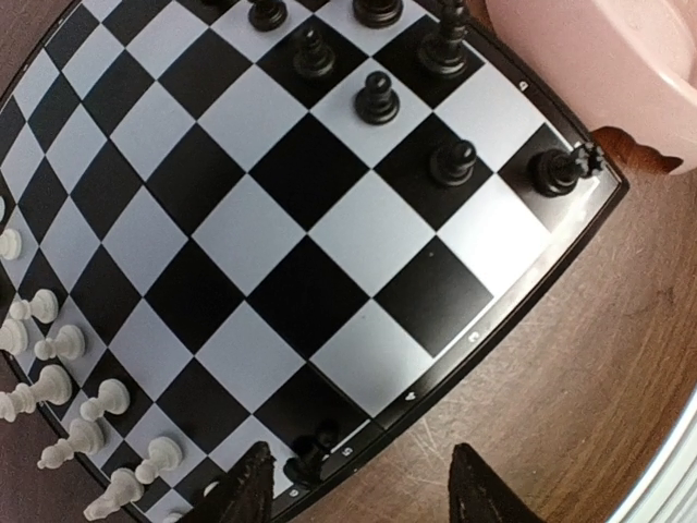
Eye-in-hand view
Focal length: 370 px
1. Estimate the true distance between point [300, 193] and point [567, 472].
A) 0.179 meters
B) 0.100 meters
A) 0.179 meters
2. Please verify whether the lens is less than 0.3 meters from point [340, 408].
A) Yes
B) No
A) Yes
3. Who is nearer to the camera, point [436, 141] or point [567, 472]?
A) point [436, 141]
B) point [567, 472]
A) point [436, 141]
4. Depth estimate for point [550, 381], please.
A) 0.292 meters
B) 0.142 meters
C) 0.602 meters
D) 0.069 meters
B) 0.142 meters
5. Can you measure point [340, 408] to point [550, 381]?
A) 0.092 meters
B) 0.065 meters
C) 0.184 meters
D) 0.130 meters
A) 0.092 meters
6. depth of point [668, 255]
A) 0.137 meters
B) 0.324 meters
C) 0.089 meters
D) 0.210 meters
A) 0.137 meters
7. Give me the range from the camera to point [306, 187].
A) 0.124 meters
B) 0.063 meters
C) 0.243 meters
A) 0.124 meters
